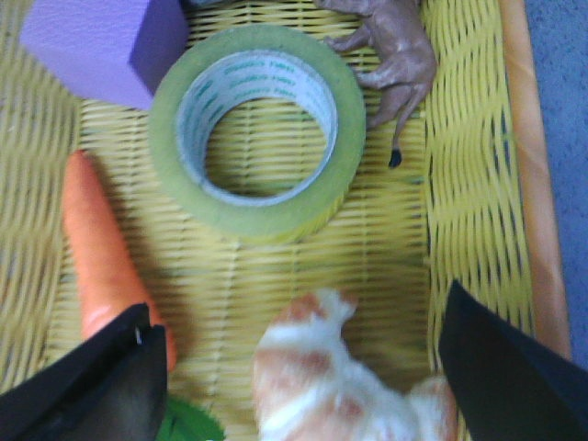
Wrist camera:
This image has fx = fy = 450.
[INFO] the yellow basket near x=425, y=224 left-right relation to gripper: Right.
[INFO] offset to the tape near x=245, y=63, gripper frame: Left by 29 millimeters, up by 59 millimeters, forward by 160 millimeters.
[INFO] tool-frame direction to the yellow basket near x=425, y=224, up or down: Down.
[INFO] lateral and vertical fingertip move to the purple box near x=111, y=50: Left by 95 millimeters, up by 66 millimeters.
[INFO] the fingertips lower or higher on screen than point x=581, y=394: Higher.
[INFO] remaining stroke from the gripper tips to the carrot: 101 millimeters.
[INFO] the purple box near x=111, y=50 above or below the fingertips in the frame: Above.
